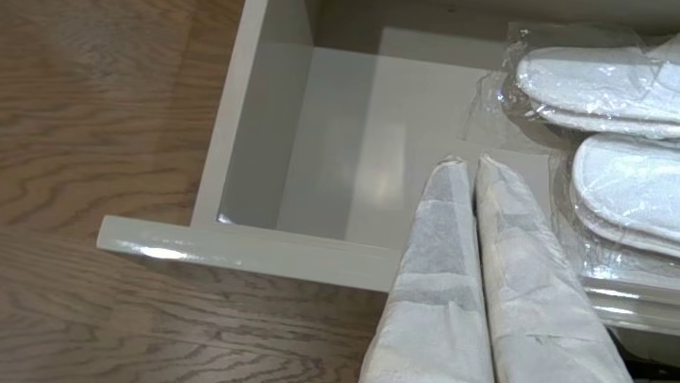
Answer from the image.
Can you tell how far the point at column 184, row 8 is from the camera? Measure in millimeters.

Looks like 1124 millimetres.

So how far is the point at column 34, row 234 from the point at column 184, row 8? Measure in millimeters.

Around 447 millimetres.

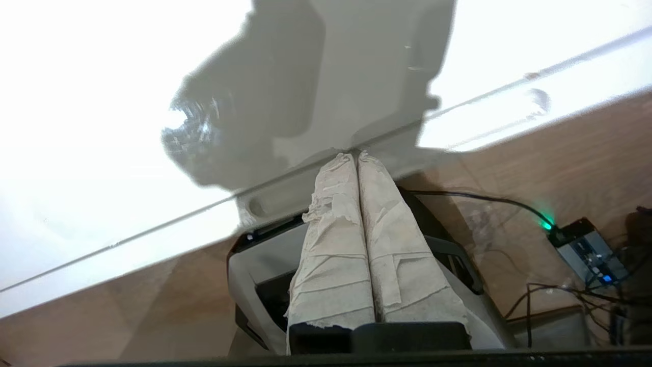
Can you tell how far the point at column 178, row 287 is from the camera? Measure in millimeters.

Looks like 1172 millimetres.

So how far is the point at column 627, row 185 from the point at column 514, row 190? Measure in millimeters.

Around 245 millimetres.

